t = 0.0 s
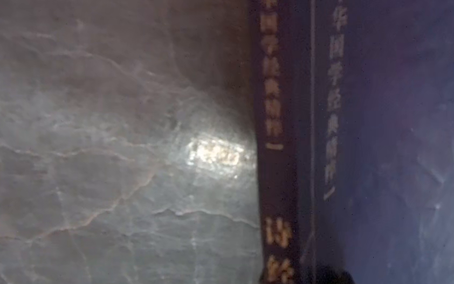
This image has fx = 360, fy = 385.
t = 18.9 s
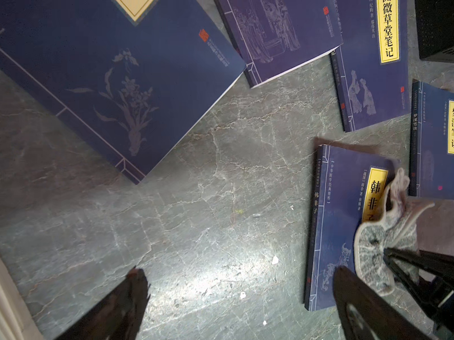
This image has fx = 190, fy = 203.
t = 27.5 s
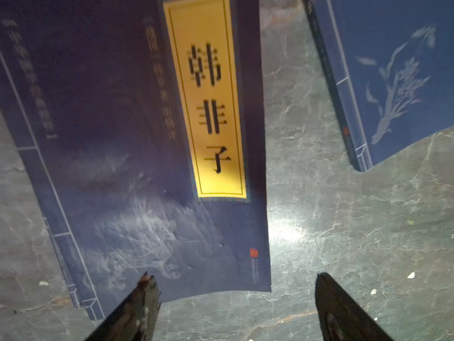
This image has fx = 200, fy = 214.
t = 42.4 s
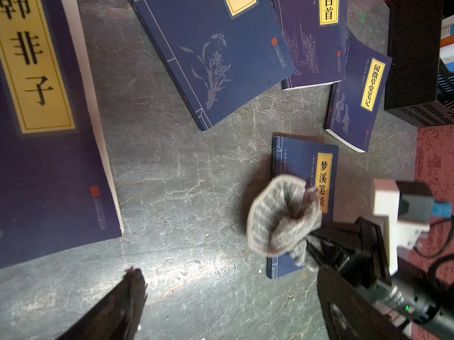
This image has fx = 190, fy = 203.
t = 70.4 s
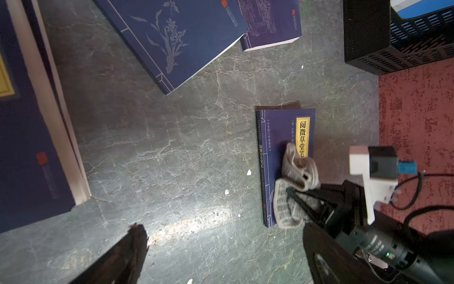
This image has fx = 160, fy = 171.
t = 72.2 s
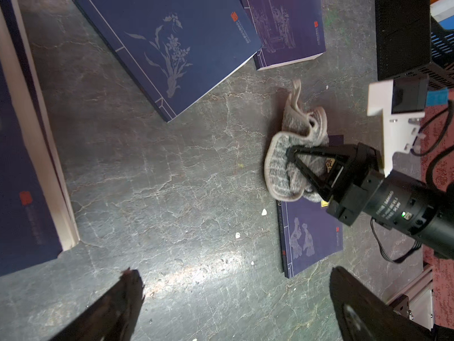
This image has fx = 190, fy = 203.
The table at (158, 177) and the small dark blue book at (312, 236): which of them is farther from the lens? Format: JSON {"answer": "small dark blue book"}
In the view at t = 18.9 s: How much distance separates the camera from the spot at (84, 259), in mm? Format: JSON {"answer_mm": 158}
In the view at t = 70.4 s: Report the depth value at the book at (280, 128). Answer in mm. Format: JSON {"answer_mm": 283}
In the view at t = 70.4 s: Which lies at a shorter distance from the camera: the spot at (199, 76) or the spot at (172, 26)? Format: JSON {"answer": "spot at (172, 26)"}
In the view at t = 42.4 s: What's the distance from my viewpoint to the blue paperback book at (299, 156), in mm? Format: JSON {"answer_mm": 286}
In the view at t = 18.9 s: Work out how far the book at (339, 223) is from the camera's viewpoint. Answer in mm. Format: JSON {"answer_mm": 235}
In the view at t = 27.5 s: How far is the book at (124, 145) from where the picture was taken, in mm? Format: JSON {"answer_mm": 125}
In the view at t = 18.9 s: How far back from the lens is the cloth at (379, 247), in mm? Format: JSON {"answer_mm": 246}
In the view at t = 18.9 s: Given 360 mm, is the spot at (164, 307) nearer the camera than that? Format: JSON {"answer": true}
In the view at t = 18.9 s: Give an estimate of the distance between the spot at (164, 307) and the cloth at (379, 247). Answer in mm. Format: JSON {"answer_mm": 272}
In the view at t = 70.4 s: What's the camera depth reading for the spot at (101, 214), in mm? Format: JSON {"answer_mm": 160}
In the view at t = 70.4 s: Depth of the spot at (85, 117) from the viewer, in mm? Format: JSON {"answer_mm": 154}
